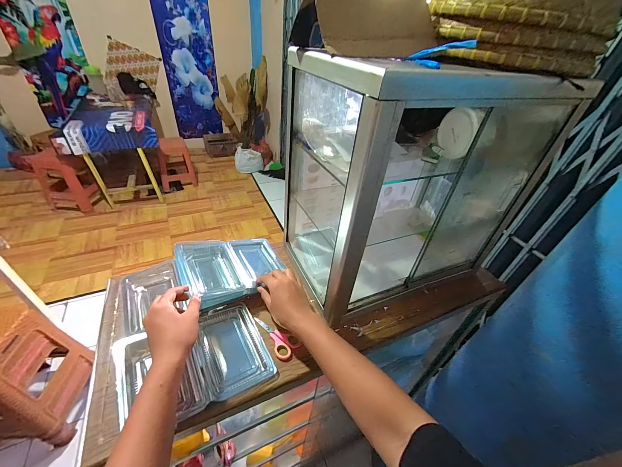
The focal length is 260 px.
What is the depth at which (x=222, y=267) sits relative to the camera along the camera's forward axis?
0.653m

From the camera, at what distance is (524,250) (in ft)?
3.318

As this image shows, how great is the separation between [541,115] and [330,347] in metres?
0.606

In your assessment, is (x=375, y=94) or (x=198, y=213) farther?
(x=198, y=213)

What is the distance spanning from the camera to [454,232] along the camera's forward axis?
686mm

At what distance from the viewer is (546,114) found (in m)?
0.512

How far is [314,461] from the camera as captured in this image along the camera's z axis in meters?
1.216

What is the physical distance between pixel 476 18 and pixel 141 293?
2.760 feet

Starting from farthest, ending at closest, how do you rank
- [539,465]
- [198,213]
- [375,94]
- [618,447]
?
1. [198,213]
2. [539,465]
3. [618,447]
4. [375,94]

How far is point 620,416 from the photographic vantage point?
0.519 meters

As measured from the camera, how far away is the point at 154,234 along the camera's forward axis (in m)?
2.294

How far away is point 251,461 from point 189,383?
0.882m

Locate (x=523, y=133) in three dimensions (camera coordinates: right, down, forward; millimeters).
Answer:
(435, -204, 536)

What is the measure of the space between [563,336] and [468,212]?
308 mm

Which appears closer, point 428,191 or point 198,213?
point 428,191

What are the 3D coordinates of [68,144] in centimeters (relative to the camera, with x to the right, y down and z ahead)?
(-194.2, -70.9, 209.5)

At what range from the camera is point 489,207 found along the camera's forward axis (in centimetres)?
61.4

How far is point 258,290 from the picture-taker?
595 millimetres

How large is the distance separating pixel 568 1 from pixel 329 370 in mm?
652

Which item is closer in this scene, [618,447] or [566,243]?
[566,243]

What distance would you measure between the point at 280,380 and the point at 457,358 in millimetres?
497

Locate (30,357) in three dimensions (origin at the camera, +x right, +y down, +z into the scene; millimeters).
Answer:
(-1107, 491, 1032)

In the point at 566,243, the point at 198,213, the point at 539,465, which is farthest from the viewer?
the point at 198,213
